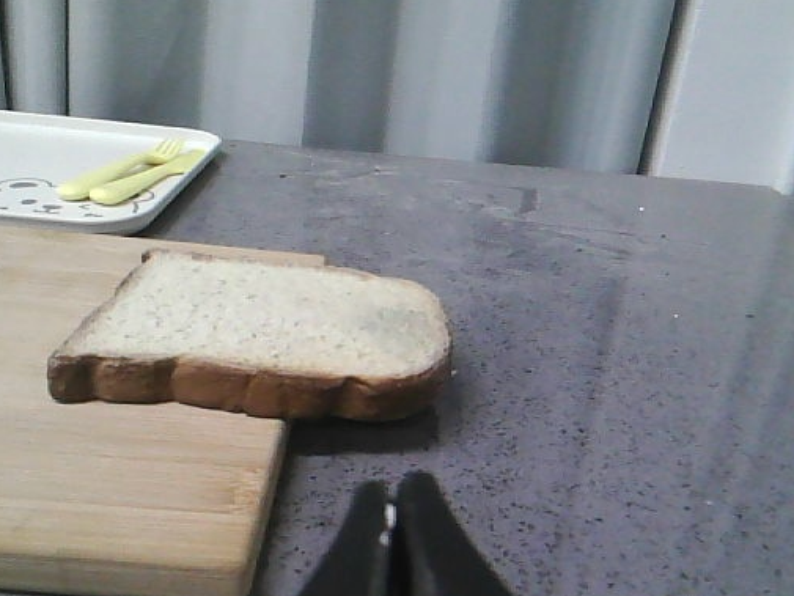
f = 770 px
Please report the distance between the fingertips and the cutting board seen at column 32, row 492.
15.1 centimetres
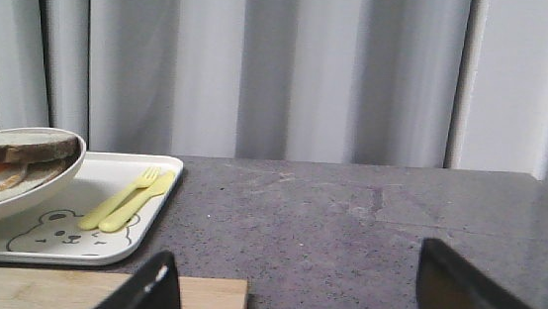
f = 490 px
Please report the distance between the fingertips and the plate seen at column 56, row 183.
44.7 centimetres
